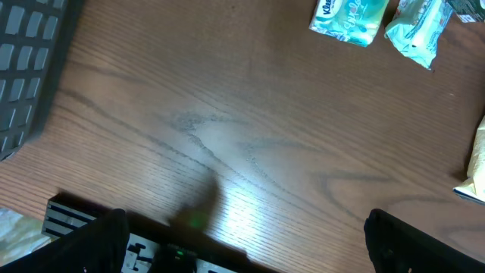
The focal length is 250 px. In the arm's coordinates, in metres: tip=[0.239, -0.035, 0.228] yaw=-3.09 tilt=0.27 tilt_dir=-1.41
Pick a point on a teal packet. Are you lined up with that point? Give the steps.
Teal packet: at (414, 29)
Going straight down, the gripper lands at: (248, 128)
Offset right in the image ≈ 0.176 m
Offset up in the image ≈ 0.116 m
Image right, in the arm's axes = (cos(yaw), sin(yaw)) = (cos(-3.09), sin(-3.09)) = (-0.999, -0.052)
Image up, in the arm's axes = (-sin(yaw), cos(yaw)) = (0.052, -0.999)
Move = offset right × image right + offset up × image up = 0.176 × (-0.999, -0.052) + 0.116 × (0.052, -0.999) = (-0.170, -0.125) m
New position = tip + move = (0.239, -0.035) + (-0.170, -0.125) = (0.069, -0.160) m
Length of the move = √((-0.170)² + (-0.125)²) = 0.211 m
Lined up (within 0.02 m)? 0.211 ≥ 0.02, so no
